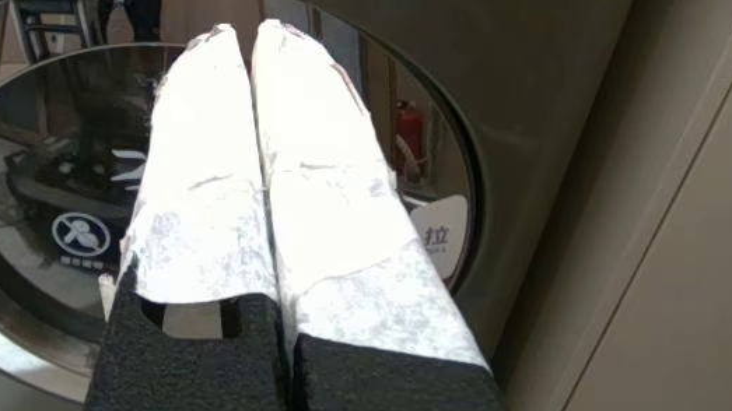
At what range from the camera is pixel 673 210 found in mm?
800

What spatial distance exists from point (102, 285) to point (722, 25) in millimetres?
553

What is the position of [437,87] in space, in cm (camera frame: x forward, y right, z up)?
(71.5, 5.2, 9.0)

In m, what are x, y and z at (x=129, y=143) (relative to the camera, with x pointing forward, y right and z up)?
(0.734, -0.192, 0.049)

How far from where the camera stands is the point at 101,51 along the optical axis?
2.163 feet

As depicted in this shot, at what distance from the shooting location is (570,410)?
3.321 ft

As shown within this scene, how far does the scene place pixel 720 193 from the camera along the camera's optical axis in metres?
0.778

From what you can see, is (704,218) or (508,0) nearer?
(508,0)

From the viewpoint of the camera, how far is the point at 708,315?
86.8 centimetres

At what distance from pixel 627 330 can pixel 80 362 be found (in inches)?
20.20

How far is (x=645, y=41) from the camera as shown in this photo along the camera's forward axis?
2.483ft

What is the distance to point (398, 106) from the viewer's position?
2.386 ft

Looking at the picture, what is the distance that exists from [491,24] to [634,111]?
6.87 inches

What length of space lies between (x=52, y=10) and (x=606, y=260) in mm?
526

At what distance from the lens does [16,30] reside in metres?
0.634

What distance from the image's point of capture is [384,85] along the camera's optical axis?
710 millimetres

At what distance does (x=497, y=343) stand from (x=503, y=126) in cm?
30.7

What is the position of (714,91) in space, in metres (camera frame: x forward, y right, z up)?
(0.719, 0.245, 0.085)

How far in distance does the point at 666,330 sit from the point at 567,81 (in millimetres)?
281

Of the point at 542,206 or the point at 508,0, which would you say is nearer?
the point at 508,0
